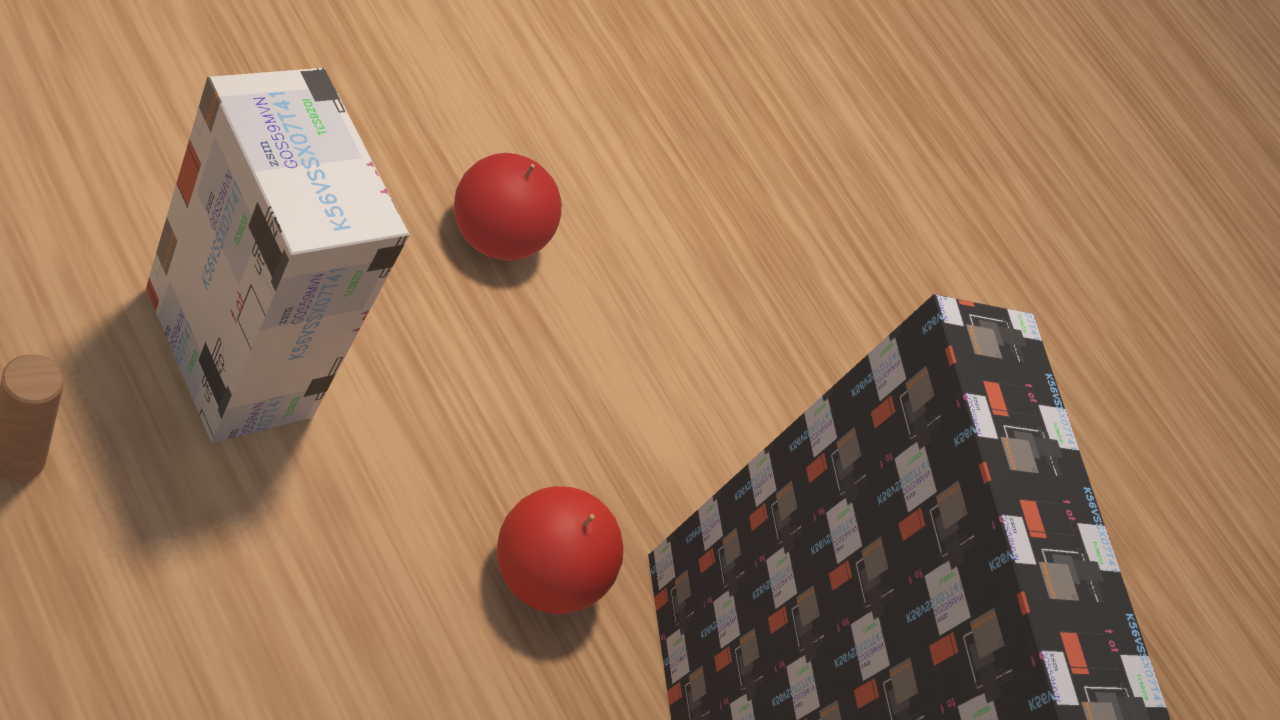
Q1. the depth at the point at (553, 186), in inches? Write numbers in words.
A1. thirty-one inches

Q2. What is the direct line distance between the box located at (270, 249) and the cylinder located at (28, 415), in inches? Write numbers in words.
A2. five inches

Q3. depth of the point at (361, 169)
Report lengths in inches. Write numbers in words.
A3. twenty-three inches

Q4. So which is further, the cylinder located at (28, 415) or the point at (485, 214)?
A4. the point at (485, 214)

